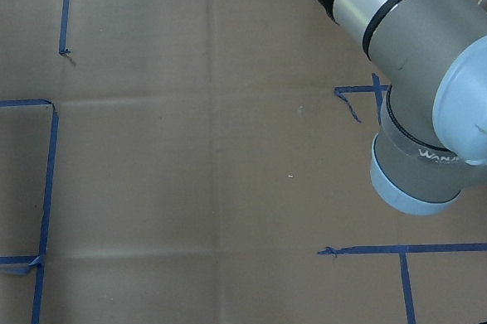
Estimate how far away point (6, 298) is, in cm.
77.6
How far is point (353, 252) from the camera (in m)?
0.775
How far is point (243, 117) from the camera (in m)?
0.868
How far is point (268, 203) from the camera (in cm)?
81.2
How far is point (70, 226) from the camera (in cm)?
81.2
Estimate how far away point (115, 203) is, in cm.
82.6
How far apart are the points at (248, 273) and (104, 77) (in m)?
0.369
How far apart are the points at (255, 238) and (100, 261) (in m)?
0.215
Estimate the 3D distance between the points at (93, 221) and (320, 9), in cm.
48.6
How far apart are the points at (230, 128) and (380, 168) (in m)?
0.407
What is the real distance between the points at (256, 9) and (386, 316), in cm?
49.5
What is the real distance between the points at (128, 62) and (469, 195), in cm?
53.7
